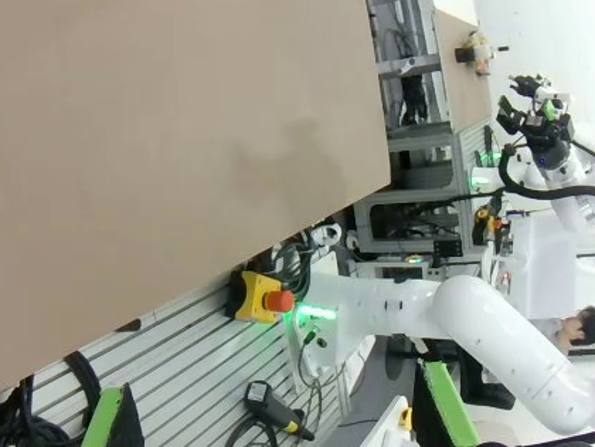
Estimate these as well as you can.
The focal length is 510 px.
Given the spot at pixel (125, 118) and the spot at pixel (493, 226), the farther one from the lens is the spot at pixel (493, 226).
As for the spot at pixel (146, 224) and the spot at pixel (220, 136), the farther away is the spot at pixel (220, 136).
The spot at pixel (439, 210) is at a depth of 2801 mm.
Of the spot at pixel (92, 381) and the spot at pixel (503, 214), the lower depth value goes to the spot at pixel (92, 381).
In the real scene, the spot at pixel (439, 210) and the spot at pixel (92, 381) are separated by 2455 mm, point to point.
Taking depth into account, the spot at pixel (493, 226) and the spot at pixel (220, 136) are 2585 mm apart.
